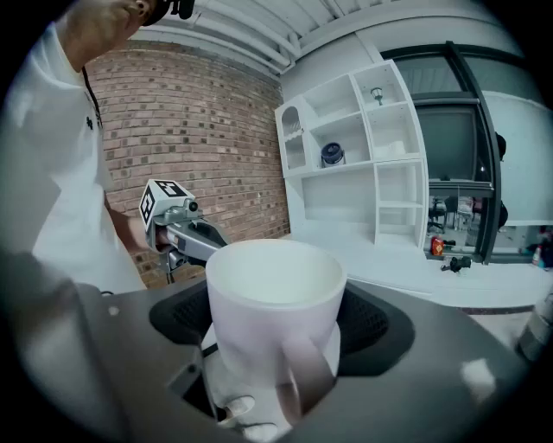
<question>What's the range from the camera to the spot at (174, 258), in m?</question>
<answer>Somewhere near 0.180 m.</answer>
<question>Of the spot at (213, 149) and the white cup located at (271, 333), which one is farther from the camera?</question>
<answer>The more distant is the spot at (213, 149).</answer>
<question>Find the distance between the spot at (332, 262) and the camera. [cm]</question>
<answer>That's 8.1 cm.</answer>
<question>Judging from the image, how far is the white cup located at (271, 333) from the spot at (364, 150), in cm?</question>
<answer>Looks like 117.8 cm.</answer>
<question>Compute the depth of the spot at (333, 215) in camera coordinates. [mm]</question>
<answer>Estimated at 1177 mm.</answer>
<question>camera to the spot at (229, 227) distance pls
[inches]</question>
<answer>Estimated at 36.1 in.</answer>
